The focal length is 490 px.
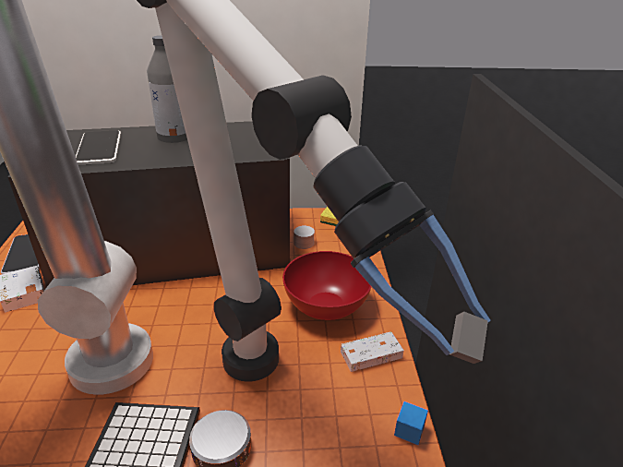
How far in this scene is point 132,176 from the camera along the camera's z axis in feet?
2.925

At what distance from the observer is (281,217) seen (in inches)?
39.57

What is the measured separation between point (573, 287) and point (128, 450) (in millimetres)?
700

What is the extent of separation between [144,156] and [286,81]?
51.1 cm

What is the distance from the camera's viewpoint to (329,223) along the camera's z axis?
122.6 centimetres

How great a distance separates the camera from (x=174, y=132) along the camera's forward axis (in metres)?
0.980

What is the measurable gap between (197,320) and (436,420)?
0.878 m

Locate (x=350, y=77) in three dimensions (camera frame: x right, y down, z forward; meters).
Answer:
(0.111, -0.446, 1.392)

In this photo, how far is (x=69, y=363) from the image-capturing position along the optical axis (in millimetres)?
798

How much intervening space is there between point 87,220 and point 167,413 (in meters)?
0.309

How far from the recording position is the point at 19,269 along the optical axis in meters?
1.041

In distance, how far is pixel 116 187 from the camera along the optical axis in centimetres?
89.7

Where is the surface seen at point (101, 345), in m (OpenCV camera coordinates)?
(-0.325, 0.173, 0.768)

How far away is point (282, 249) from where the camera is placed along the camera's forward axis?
1.049m

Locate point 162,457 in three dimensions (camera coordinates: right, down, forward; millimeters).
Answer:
(-206, 310, 686)

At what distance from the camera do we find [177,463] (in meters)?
0.679

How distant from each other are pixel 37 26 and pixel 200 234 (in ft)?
2.551
